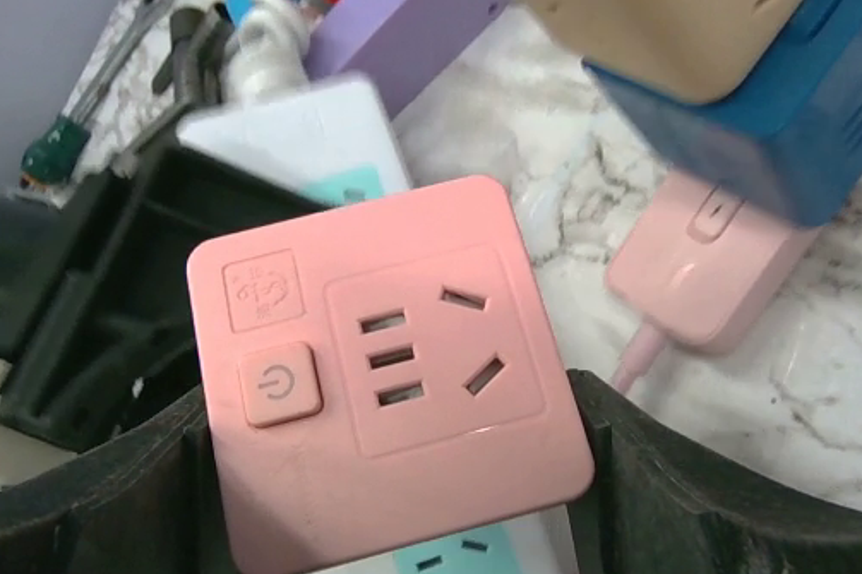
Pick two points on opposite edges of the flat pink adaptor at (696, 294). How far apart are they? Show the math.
Physical size ≈ 4.6 cm
Endpoints: (622, 245), (748, 328)
Apparent size = √((748 - 622)² + (328 - 245)²) = 151 px
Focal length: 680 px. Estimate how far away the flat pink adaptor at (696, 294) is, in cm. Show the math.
Depth = focal length · physical size / apparent size = 680 · 4.6 / 151 = 20.7 cm
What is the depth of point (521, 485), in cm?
10.6
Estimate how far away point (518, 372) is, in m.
0.112
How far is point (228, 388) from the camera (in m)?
0.111
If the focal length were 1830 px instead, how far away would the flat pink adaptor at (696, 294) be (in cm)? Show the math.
Depth = focal length · physical size / apparent size = 1830 · 4.6 / 151 = 55.7 cm
